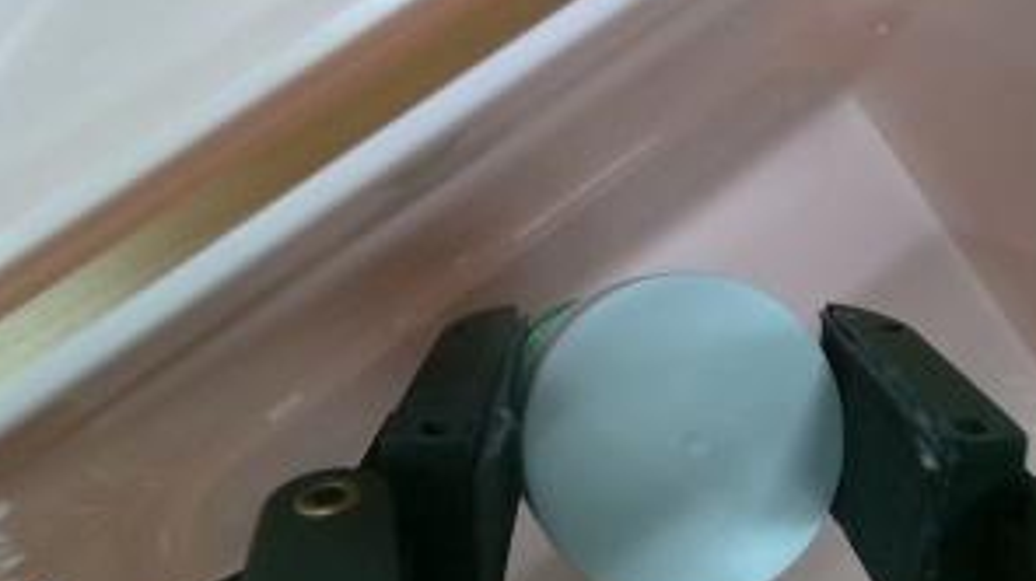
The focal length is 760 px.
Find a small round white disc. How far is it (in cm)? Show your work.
Pixel: (684, 400)
Edge pixels: (523, 441), (841, 441)
Apparent span = 841 − 523 = 318 px
Real span ≈ 3.4 cm
Distance = focal length × real span ÷ apparent span = 760 × 3.4 ÷ 318 = 8.1 cm
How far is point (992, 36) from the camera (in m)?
0.160
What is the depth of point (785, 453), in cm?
7.8
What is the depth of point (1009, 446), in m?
0.068
